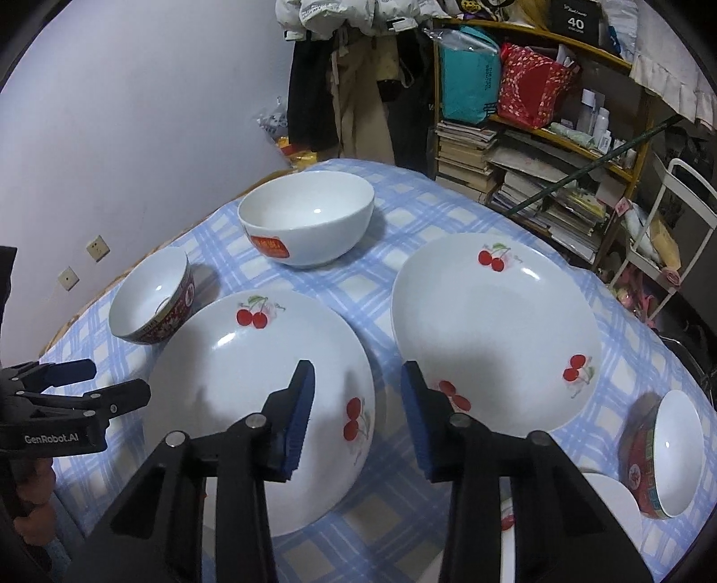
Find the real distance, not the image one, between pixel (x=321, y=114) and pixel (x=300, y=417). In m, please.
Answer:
That's roughly 1.007 m.
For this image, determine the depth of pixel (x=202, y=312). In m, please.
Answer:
Roughly 0.214 m.
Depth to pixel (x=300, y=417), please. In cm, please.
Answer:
Depth: 8.5 cm.
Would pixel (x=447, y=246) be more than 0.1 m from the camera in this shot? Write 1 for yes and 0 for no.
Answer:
1
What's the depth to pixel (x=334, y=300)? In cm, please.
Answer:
Depth: 23.6 cm.
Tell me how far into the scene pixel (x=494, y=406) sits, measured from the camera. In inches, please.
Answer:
Estimated at 6.6 in.
